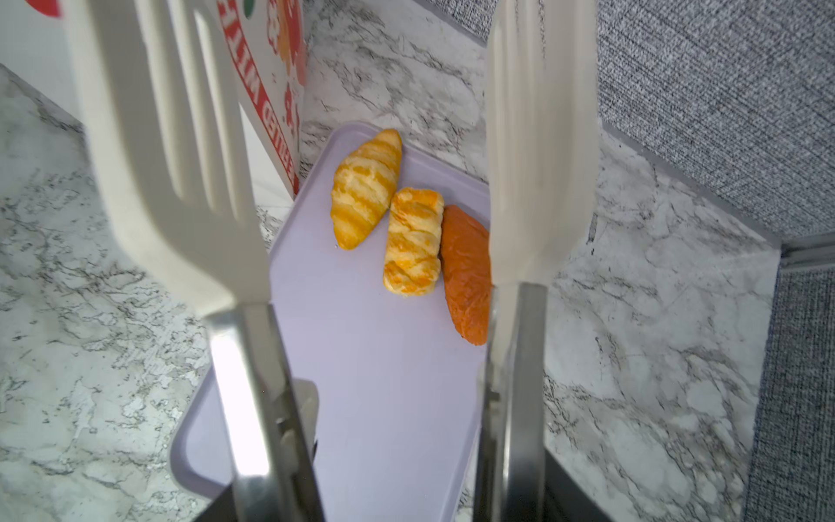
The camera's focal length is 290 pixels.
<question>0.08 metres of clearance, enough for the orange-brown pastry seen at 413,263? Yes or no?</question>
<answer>yes</answer>
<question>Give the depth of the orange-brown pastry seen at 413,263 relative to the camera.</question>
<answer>29.7 centimetres</answer>
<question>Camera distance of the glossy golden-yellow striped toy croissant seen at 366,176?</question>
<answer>30.1 centimetres</answer>
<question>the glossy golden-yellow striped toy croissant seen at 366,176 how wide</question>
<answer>6.4 centimetres</answer>
